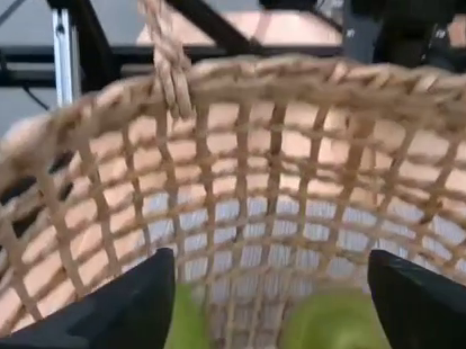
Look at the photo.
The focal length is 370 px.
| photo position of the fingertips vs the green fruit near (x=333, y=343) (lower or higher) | higher |
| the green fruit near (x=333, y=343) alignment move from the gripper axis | right by 1.6 inches, then down by 3.7 inches |
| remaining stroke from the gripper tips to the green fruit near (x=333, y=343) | 2.8 inches |
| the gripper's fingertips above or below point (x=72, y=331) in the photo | above |
